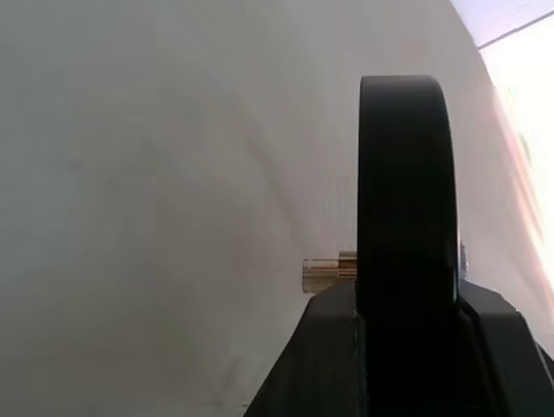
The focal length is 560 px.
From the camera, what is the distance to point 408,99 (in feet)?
0.284

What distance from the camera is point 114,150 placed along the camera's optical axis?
13.3cm

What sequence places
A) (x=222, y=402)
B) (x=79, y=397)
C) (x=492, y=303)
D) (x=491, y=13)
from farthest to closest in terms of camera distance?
(x=491, y=13) > (x=222, y=402) > (x=79, y=397) > (x=492, y=303)

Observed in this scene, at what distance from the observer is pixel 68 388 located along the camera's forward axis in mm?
101

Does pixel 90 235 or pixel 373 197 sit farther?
pixel 90 235

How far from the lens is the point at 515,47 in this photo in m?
0.861

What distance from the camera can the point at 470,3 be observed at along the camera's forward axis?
0.836 metres

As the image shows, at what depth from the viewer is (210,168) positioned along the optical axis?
16.4 cm

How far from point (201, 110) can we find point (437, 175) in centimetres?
10.6

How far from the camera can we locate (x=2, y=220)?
0.346 ft

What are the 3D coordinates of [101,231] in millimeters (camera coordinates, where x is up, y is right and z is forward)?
(-5, -36, 120)

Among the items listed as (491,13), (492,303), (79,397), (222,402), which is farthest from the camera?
(491,13)

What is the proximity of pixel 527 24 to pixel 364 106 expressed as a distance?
0.883 metres

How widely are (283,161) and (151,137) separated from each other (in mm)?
65

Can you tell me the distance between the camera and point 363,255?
0.252 ft

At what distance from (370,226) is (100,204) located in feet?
0.223

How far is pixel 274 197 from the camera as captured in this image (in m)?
0.188

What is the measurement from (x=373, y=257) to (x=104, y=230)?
0.066 meters

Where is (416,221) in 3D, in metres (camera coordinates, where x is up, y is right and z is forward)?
(-0.002, 0.019, 0.076)

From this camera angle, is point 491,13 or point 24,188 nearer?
point 24,188

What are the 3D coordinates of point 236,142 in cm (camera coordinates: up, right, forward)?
(2.1, -1.2, 18.1)

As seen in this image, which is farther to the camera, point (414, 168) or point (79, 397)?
point (79, 397)

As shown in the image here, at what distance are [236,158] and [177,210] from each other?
4.0 centimetres
